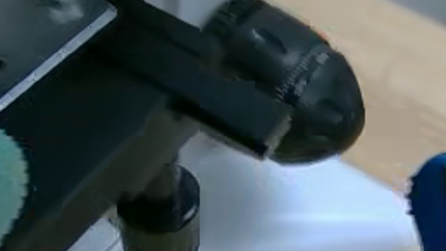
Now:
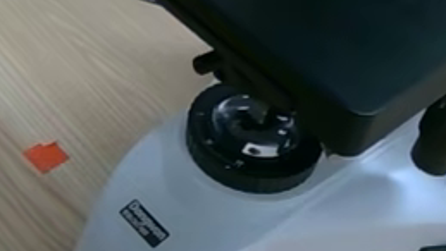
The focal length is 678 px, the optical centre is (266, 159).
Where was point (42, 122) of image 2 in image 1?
out of view
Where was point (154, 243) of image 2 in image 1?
out of view
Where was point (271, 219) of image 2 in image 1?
out of view
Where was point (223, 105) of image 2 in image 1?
out of view
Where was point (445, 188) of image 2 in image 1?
out of view
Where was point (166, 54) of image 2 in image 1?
out of view
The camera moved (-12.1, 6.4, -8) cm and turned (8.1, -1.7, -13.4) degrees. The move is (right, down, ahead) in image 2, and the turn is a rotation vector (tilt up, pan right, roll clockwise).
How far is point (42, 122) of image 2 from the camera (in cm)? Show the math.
Match in image 1: out of view, so can't triangulate
Depth ≈ 40.4 cm
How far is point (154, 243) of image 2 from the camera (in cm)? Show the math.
Match in image 1: out of view, so can't triangulate
Depth ≈ 29.7 cm
